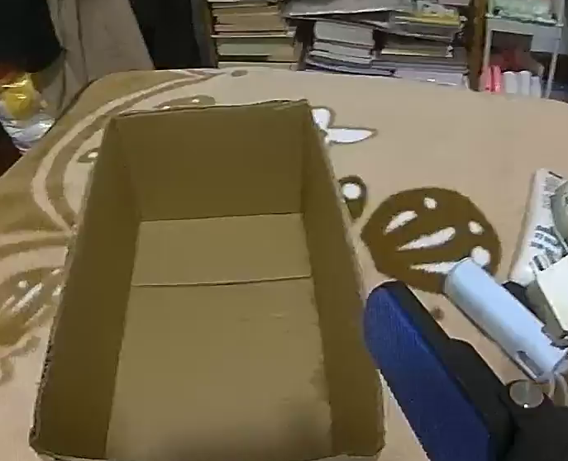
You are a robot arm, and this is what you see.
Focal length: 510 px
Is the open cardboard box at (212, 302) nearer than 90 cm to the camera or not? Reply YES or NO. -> YES
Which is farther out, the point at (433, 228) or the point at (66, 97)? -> the point at (66, 97)
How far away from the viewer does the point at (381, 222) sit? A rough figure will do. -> 43 cm
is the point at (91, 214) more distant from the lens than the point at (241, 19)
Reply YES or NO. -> NO
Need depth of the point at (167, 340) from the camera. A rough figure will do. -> 35 cm
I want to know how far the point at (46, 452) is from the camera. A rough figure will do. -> 18 cm
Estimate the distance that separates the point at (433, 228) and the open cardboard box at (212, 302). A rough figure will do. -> 20 cm
